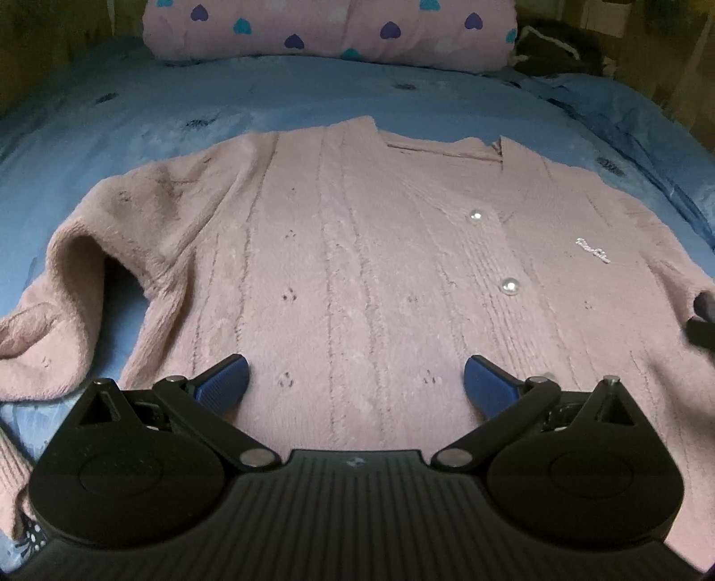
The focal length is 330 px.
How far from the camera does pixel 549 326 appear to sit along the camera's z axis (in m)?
0.176

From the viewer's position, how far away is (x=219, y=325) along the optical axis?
163mm

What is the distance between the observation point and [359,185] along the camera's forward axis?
256 mm

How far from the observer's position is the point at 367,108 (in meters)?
0.391

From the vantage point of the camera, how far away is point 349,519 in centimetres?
4.4

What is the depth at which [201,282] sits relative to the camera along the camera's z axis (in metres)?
0.178

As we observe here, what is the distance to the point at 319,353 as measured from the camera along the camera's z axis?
0.524 ft

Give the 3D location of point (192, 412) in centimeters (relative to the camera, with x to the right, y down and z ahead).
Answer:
(-4.3, 3.4, 7.4)

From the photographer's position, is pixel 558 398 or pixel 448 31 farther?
pixel 448 31

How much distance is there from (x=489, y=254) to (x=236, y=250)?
166 millimetres

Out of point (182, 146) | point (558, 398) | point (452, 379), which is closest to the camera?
point (558, 398)

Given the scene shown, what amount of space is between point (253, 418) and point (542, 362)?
0.492ft

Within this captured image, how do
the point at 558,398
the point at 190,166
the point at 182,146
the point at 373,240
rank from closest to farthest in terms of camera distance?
the point at 558,398, the point at 373,240, the point at 190,166, the point at 182,146

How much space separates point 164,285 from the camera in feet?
0.501

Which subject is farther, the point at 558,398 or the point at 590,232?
the point at 590,232

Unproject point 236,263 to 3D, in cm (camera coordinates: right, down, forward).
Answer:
(-7.3, -1.0, 19.0)

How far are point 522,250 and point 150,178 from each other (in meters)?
0.268

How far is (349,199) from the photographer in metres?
0.243

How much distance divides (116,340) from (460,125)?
1.396 feet

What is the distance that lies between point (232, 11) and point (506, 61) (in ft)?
2.065

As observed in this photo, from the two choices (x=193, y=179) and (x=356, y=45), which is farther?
(x=356, y=45)

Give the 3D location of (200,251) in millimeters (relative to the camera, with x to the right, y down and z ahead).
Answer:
(-98, -18, 191)

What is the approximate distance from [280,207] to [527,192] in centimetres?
22.4
